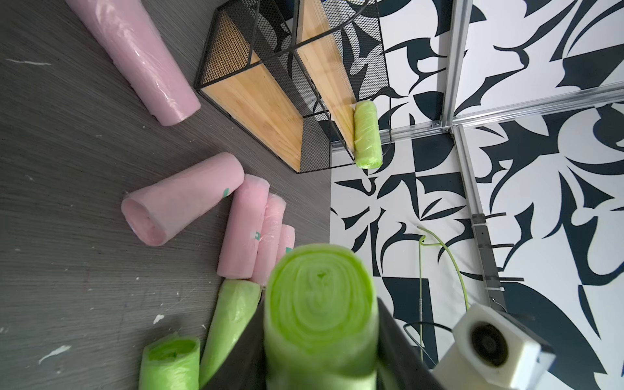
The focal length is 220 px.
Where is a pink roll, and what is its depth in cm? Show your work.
Position in the image: (118, 20)
Endpoints: (116, 66), (159, 34)
Apparent span = sqrt((159 - 116)**2 + (66 - 34)**2) = 54 px
Real span ~ 5.0 cm
Depth = focal length * real span / apparent span = 220 * 5.0 / 54 = 20.4 cm
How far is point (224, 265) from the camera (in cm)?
30.2
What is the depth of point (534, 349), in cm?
12.8
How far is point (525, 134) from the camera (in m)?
0.689
